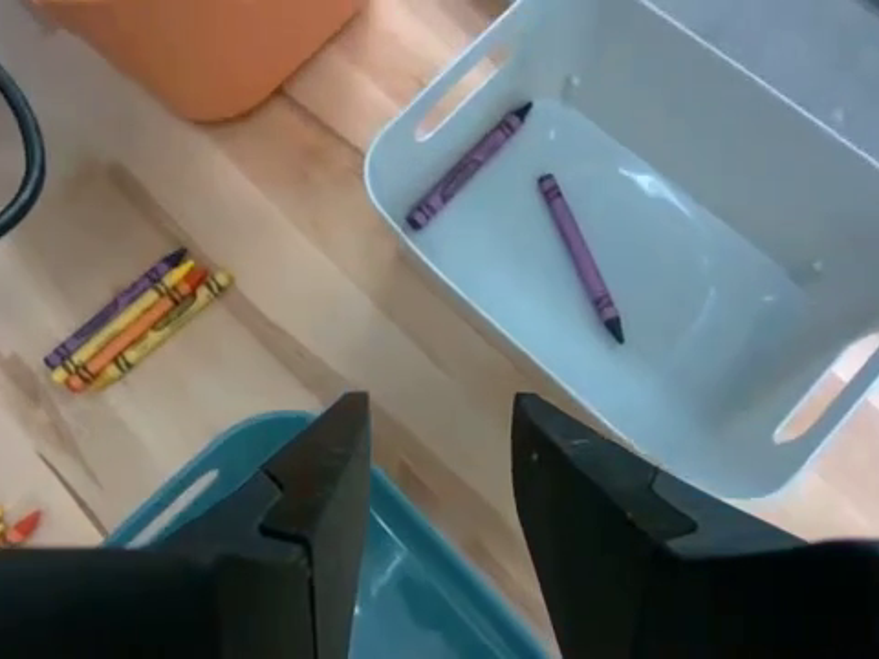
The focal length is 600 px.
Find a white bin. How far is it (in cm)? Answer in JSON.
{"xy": [674, 240], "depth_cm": 29.6}
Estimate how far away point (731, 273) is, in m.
0.290
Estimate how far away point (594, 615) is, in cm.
7.5
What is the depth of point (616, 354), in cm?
28.6
